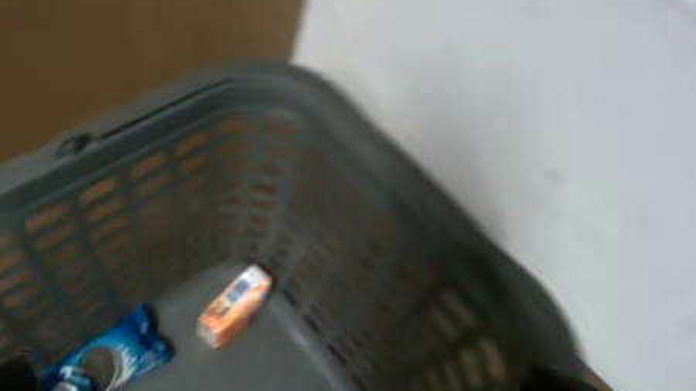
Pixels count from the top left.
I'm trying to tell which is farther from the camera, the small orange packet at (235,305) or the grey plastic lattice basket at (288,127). small orange packet
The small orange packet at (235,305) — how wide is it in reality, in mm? 42
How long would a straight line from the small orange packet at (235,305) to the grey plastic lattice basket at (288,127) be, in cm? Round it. 19
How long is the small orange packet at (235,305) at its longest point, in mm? 90
